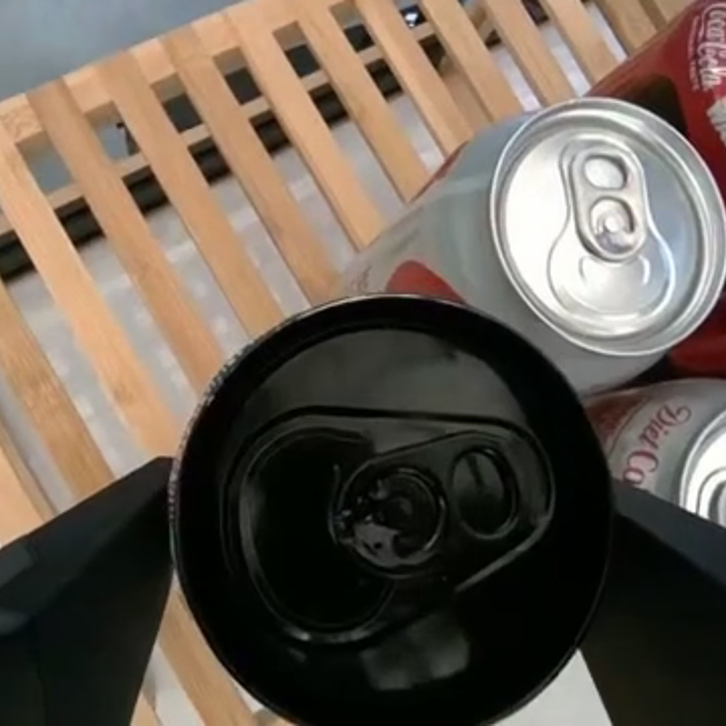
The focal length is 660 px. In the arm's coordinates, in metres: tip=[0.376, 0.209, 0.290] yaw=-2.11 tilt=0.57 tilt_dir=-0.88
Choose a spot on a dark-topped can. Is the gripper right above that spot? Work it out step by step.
Dark-topped can: pixel (386, 505)
Where the gripper would land: (350, 484)
Gap right in the picture ~ -0.003 m
Gap up in the picture ~ -0.003 m
Picture right, in the arm's axes = (cos(yaw), sin(yaw)) = (cos(-2.11), sin(-2.11)) = (-0.513, -0.858)
Picture up, in the arm's axes = (-sin(yaw), cos(yaw)) = (0.858, -0.513)
Move = gap right * picture right + gap up * picture up = -0.003 * (-0.513, -0.858) + (-0.003) * (0.858, -0.513) = (-0.001, 0.004) m
Goal = tip + move = (0.376, 0.209) + (-0.001, 0.004) = (0.375, 0.213) m
Distance to move = sqrt((-0.001)**2 + 0.004**2) = 0.004 m
Lined up (within 0.02 m)? 0.004 < 0.02, so yes
